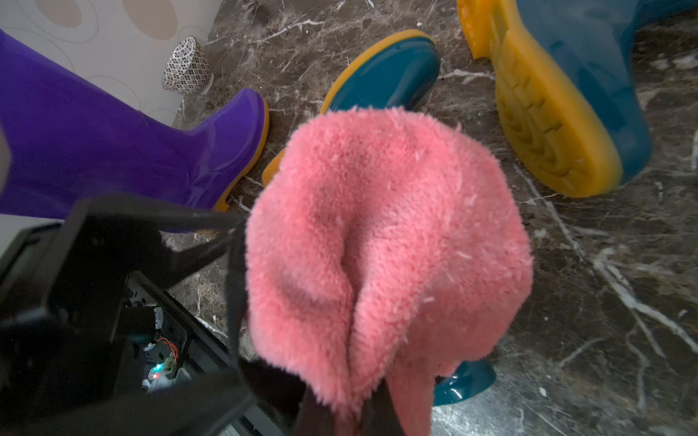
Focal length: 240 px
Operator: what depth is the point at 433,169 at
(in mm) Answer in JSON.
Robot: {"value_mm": 76}
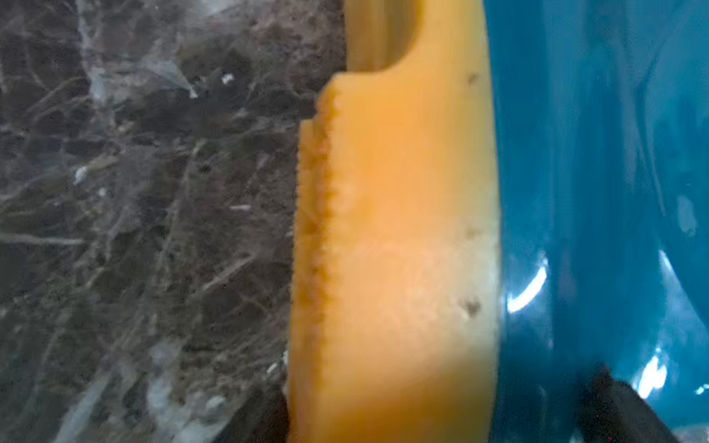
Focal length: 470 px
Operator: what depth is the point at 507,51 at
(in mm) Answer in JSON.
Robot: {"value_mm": 70}
